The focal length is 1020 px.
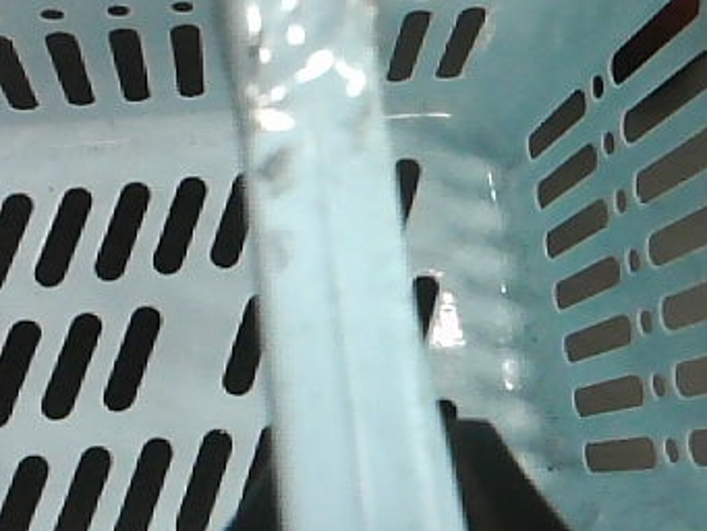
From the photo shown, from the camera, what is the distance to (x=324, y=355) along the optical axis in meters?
0.084

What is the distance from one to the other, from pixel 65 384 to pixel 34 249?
0.043 m

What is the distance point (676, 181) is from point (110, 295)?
0.172 meters

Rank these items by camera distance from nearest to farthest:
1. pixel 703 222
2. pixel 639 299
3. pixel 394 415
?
pixel 394 415 → pixel 703 222 → pixel 639 299

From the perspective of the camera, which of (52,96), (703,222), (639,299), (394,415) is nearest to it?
(394,415)

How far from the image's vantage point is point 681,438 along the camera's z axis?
25.2 centimetres

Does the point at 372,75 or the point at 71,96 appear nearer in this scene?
the point at 372,75

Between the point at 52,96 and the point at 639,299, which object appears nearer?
the point at 639,299

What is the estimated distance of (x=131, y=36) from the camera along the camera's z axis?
280mm

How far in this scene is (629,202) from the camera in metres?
0.264

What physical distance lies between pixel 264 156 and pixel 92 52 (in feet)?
0.700

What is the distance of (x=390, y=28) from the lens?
28.6 centimetres

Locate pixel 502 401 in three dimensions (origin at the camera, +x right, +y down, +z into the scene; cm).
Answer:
(4.6, 4.3, 32.0)

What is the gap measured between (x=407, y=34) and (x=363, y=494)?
228mm

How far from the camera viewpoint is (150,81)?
305 millimetres

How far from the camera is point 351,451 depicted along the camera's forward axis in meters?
0.080

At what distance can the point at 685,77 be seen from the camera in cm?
24.1

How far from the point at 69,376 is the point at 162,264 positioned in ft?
0.142

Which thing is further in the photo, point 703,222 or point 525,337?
point 525,337

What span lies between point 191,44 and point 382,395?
8.73 inches

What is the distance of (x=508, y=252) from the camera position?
12.84 inches

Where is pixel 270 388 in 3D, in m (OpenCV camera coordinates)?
(-0.007, 0.010, 0.083)

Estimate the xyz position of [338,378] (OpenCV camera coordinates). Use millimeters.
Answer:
(-1, 9, 83)
